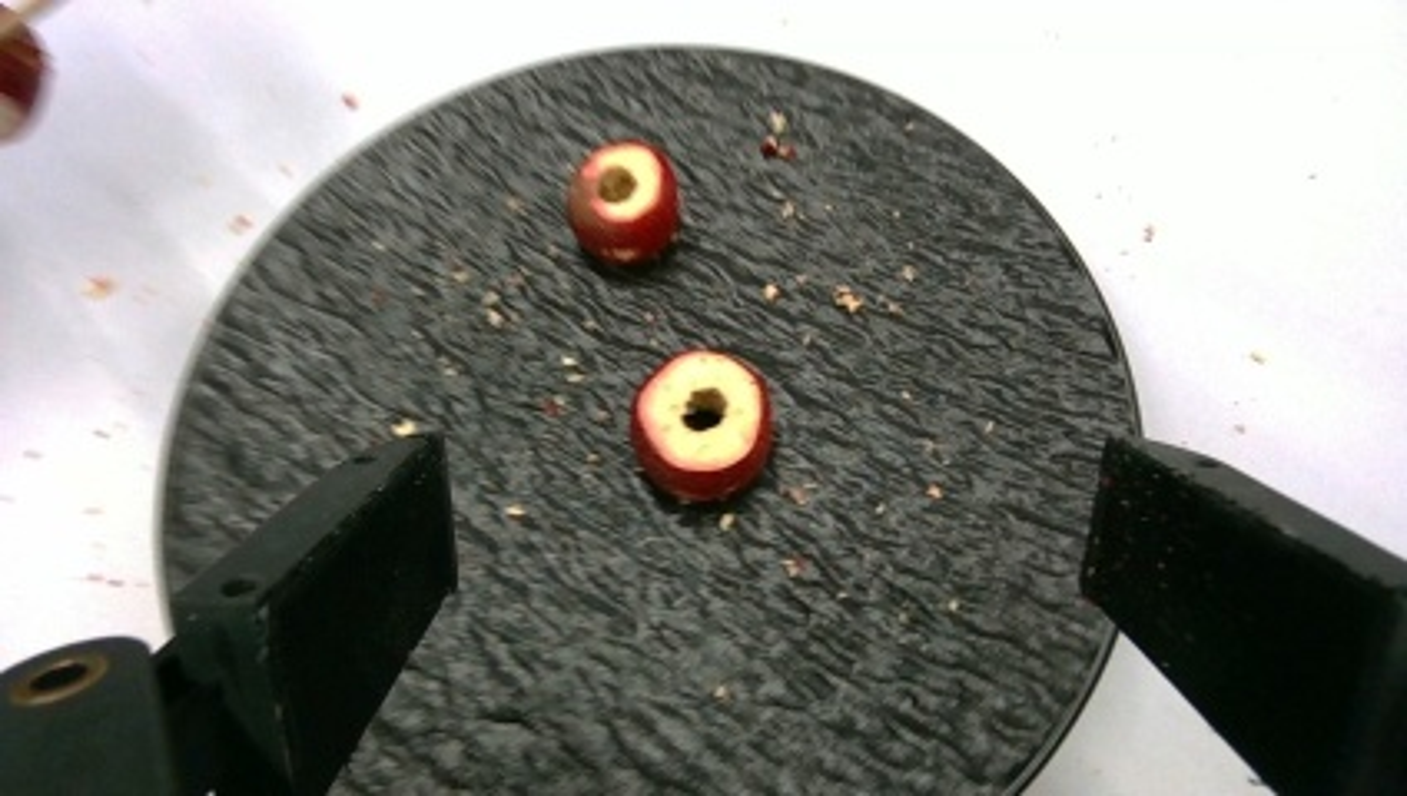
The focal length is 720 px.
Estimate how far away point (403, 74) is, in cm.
23.8
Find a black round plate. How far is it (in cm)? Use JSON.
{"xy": [847, 645], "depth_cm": 14.1}
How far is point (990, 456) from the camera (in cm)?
15.4
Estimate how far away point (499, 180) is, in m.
0.195
